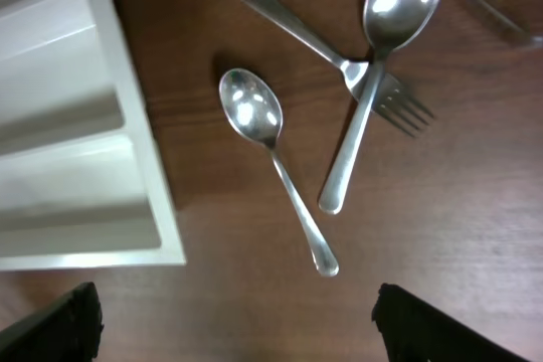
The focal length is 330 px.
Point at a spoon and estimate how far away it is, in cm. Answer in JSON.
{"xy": [247, 97], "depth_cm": 24.8}
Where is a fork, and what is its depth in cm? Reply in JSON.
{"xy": [397, 107], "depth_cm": 23.8}
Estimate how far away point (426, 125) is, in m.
0.236
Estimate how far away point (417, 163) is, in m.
0.246
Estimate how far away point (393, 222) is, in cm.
26.6
